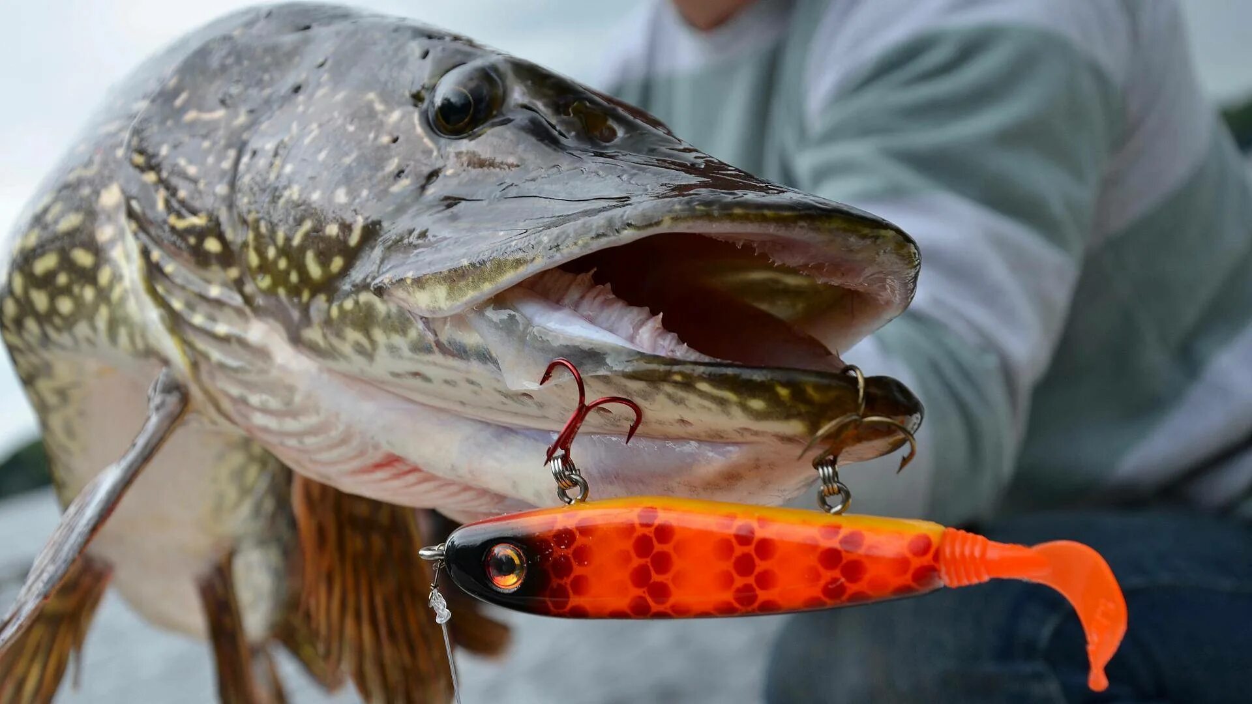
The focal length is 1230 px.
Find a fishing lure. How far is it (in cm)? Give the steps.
Location: (749, 561)
Edge pixels: (423, 551), (1114, 581)
Apparent size = √((1114 − 423)² + (581 − 551)²) = 692 px
Actual size ≈ 19.0 cm
Depth = focal length × actual size ÷ apparent size = 1230 × 19.0 ÷ 692 = 33.8 cm
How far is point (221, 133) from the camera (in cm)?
48.0
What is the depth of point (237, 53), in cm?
50.0
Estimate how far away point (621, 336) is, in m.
0.35
